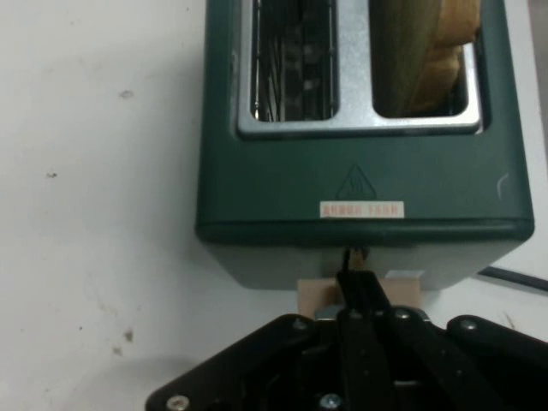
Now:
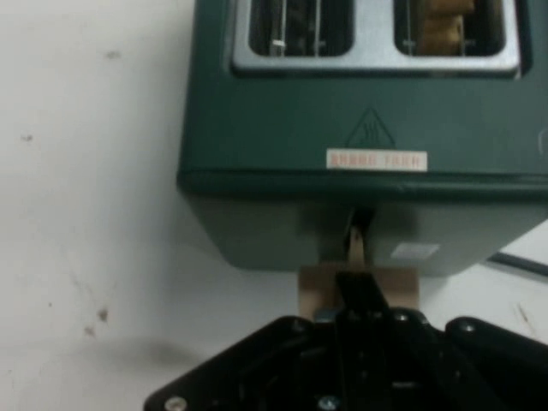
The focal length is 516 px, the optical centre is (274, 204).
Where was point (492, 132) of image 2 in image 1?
[459, 182]
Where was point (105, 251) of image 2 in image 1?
[128, 276]
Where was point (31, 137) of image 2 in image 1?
[55, 174]
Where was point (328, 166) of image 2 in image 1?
[321, 216]
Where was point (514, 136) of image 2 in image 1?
[477, 185]
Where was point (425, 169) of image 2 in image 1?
[402, 216]
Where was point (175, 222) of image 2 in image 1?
[189, 247]
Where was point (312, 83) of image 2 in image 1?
[305, 144]
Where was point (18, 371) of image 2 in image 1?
[55, 388]
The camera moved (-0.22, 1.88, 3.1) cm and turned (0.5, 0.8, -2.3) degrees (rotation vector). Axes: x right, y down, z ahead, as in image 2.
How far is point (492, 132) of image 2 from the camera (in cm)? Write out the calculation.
In image 1: (459, 182)
Lens distortion: small
With the camera's turn undone = (459, 182) rotated by (-0.5, -0.8, 2.3) degrees = (452, 194)
Parallax in y = 194 - 132 = 62 px
Pixels from centre = 194 - 204 = -10 px
Depth = (focal length * move down - pixels from centre * move ahead) / parallax = (516 * 1.88 - (-10) * 3.1) / 62 = (970.08 - (-31)) / 62 = 1001.08 / 62 = 16.1 cm
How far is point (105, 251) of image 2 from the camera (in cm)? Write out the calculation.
In image 1: (128, 276)
Lens distortion: small
With the camera's turn undone = (128, 276) rotated by (-0.5, -0.8, 2.3) degrees = (117, 275)
Parallax in y = 275 - 251 = 24 px
Pixels from centre = 275 - 204 = 71 px
Depth = (focal length * move down - pixels from centre * move ahead) / parallax = (516 * 1.88 - 71 * 3.1) / 24 = (970.08 - 220.1) / 24 = 749.98 / 24 = 31.2 cm
